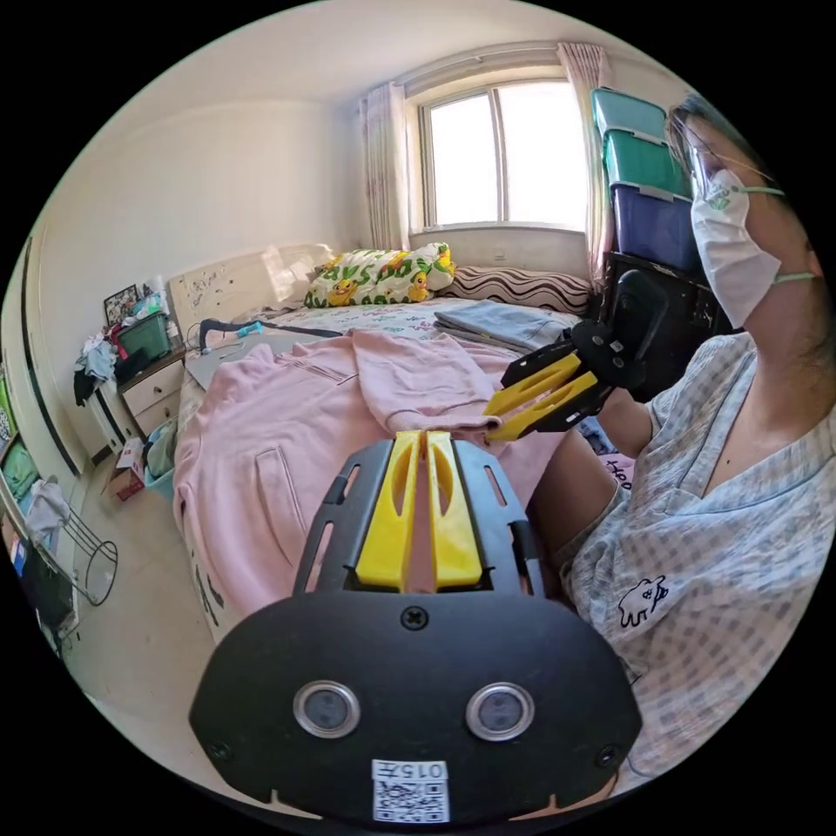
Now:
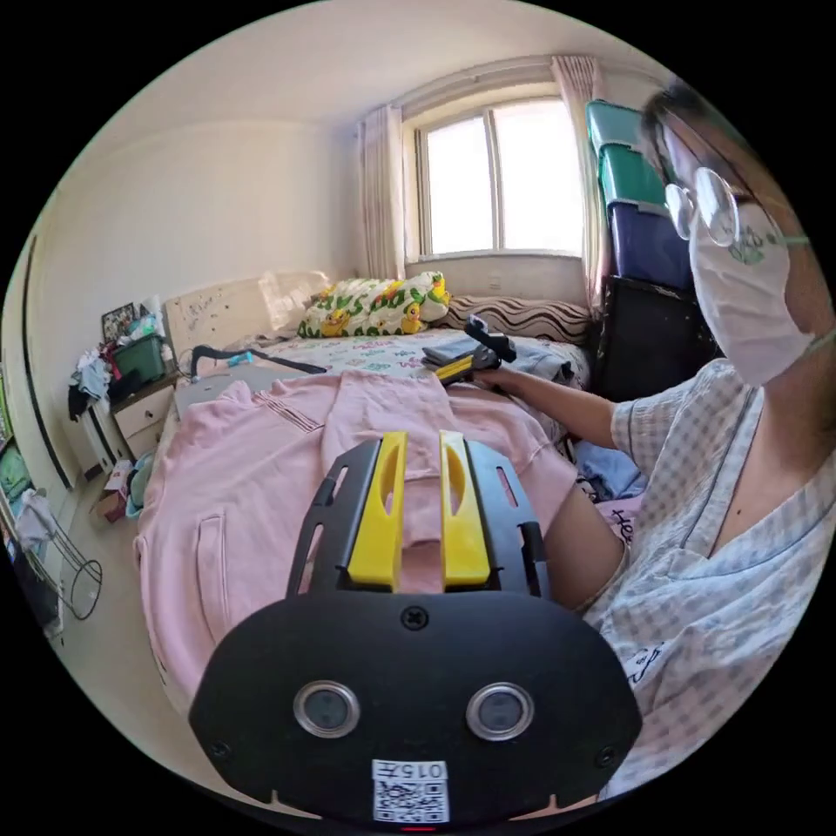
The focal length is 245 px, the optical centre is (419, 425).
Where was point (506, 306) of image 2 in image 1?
[510, 277]
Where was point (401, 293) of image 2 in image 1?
[408, 263]
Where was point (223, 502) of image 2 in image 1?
[274, 439]
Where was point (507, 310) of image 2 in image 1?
[511, 280]
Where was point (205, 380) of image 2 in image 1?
[217, 351]
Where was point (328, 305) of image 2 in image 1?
[335, 275]
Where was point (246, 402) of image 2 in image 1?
[270, 362]
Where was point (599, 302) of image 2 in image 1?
[600, 276]
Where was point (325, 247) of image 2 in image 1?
[327, 219]
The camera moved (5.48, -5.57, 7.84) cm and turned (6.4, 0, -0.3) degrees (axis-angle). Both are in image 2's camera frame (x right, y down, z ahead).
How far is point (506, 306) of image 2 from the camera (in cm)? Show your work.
In image 1: (510, 277)
Lens distortion: too large to triangulate
Depth ≈ 170.8 cm
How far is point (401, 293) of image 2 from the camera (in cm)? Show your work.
In image 1: (408, 263)
Lens distortion: too large to triangulate
Depth ≈ 175.1 cm
